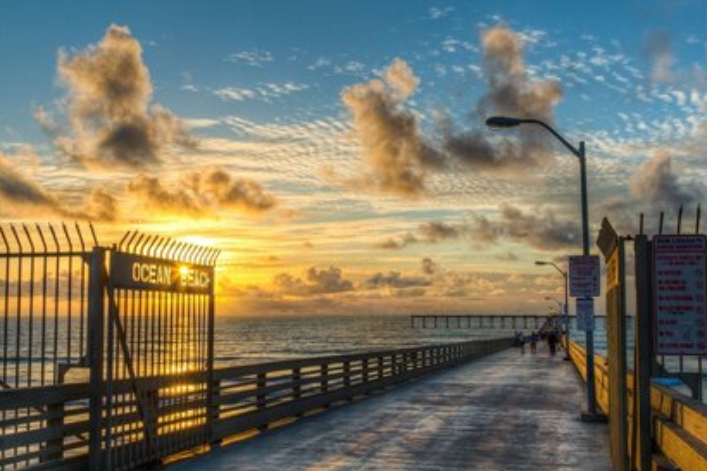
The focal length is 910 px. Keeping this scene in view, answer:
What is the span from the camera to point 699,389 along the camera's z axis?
31.0 feet

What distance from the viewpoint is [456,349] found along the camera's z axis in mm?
48268

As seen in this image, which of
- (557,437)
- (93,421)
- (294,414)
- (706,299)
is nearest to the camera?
(706,299)

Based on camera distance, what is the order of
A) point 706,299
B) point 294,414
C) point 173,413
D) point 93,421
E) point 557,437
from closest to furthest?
point 706,299 < point 93,421 < point 173,413 < point 557,437 < point 294,414

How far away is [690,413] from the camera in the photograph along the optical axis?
24.7ft

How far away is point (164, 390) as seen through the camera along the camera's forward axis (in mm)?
12717

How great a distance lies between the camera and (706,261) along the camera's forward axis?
8.55 meters

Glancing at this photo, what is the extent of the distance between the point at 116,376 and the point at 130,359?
0.36m

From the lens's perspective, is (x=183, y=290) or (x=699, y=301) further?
(x=183, y=290)

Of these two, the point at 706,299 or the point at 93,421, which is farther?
the point at 93,421

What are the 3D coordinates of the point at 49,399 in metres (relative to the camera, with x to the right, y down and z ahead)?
(-3.48, 1.87, 10.58)

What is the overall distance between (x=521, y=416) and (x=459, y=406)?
2.81 m

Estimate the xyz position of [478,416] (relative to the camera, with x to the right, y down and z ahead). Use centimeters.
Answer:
(267, 386, 1951)

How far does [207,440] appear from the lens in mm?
14269

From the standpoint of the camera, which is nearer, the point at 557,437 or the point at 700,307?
the point at 700,307

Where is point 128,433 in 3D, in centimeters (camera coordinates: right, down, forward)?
(-285, 251, 1171)

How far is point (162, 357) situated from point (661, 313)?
6.92 m

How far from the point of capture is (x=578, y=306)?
23.9m

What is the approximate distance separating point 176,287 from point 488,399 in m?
13.1

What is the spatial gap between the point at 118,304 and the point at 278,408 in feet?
25.2

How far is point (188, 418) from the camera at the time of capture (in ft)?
44.9

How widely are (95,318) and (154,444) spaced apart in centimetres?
225

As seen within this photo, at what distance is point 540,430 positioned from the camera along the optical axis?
17.0 m
